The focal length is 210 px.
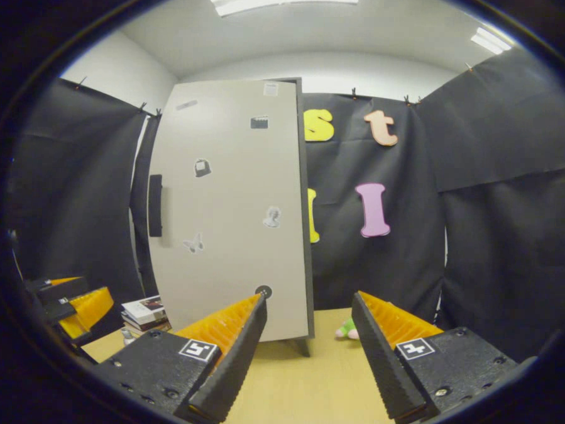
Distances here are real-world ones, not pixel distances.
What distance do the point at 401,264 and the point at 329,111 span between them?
1029mm

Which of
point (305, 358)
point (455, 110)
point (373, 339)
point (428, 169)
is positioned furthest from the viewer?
point (428, 169)

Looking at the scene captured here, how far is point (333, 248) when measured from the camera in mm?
923

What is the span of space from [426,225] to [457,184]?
29.6cm

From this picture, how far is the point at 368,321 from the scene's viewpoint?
0.099 metres

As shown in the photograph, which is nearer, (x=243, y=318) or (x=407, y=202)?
(x=243, y=318)

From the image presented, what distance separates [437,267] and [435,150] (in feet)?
2.341

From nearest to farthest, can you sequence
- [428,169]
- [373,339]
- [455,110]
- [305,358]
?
[373,339]
[305,358]
[455,110]
[428,169]

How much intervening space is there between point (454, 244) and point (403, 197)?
38.8 cm

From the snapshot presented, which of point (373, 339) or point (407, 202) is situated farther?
point (407, 202)

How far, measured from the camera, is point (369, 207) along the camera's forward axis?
0.888 metres

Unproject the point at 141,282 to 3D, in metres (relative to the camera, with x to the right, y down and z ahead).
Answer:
(-0.894, 0.472, 0.949)

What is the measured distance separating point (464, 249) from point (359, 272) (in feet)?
1.808

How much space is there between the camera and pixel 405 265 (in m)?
0.855

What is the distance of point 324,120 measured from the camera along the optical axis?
0.990 m

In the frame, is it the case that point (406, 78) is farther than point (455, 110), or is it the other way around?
point (406, 78)

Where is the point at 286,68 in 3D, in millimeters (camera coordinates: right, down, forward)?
(-10, -1313, 1241)

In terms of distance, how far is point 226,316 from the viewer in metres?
0.109

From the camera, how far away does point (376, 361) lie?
70 millimetres

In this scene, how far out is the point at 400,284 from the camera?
0.851 meters

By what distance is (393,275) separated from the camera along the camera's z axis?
2.837 ft

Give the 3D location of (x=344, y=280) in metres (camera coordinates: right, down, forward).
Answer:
(0.301, 0.386, 0.905)

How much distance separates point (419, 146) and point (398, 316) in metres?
1.140
